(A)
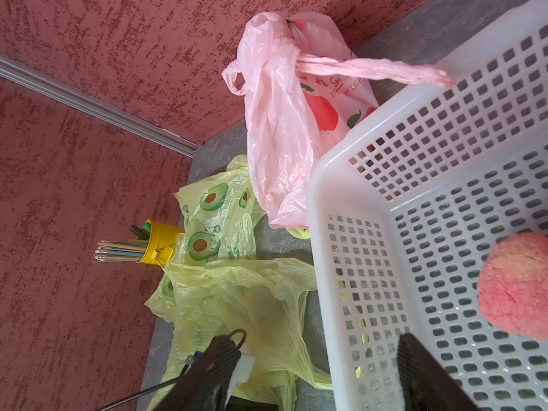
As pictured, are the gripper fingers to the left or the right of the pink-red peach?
left
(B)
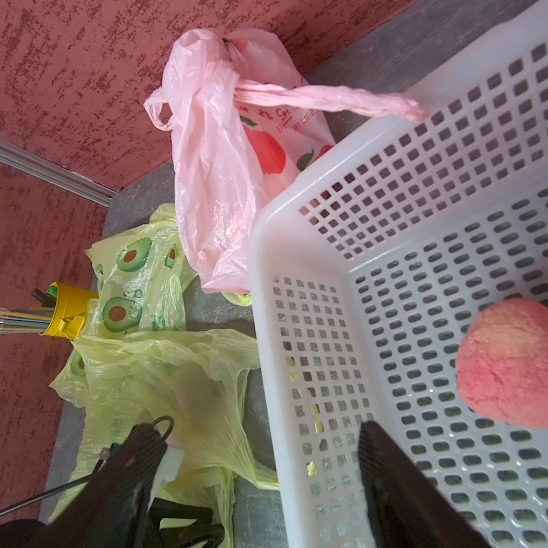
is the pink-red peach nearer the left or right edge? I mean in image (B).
right
